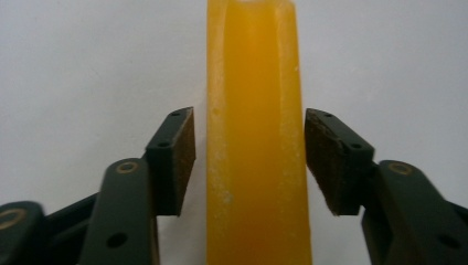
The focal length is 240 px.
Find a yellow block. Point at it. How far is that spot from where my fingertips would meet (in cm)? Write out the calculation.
Where the fingertips would meet: pixel (244, 122), depth ≈ 10.8 cm
Yellow block: pixel (257, 214), depth ≈ 6.8 cm
Forward = object depth - fingertip depth = 6.8 - 10.8 = -4.0 cm
Right of the fingertips ≈ 0.2 cm
Down from the fingertips ≈ 2.8 cm
Total distance = sqrt(forward^2 + right^2 + down^2) = sqrt((-4.0)^2 + 0.2^2 + 2.8^2) = 4.9 cm
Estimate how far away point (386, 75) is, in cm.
15.4
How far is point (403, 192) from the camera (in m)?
0.06
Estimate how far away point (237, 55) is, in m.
0.07
